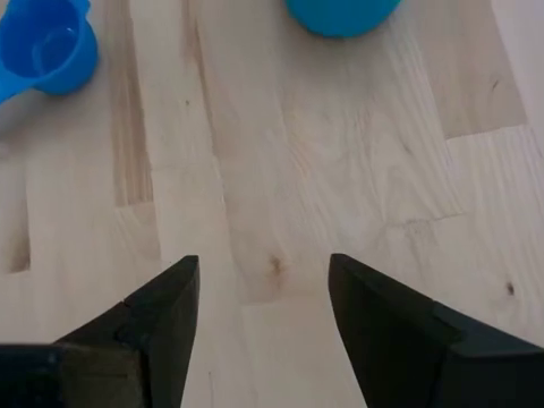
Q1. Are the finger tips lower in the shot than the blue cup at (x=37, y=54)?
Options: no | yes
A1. yes

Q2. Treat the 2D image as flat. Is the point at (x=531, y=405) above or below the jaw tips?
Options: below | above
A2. below

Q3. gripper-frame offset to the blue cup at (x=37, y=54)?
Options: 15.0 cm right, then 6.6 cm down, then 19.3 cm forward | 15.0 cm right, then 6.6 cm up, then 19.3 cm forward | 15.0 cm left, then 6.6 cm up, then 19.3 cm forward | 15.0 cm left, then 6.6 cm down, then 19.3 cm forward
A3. 15.0 cm left, then 6.6 cm up, then 19.3 cm forward

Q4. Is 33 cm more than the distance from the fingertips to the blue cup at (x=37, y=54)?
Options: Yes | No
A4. Yes

